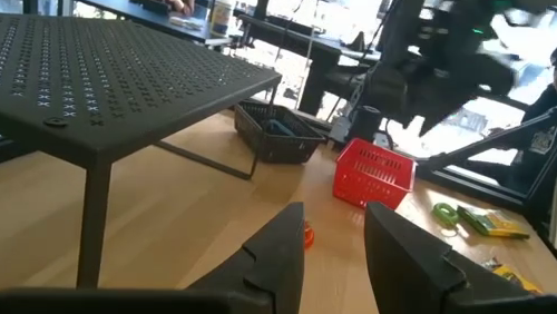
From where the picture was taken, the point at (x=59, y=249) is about 316 mm away.
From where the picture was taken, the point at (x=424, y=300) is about 64 mm away.
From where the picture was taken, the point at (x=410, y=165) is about 594 mm away.
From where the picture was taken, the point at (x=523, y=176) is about 706 mm away.
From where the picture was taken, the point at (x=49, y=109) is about 194 mm away.
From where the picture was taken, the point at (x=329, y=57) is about 1234 mm away.
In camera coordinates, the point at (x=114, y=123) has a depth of 200 mm.
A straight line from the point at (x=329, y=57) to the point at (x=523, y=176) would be 729 mm long.
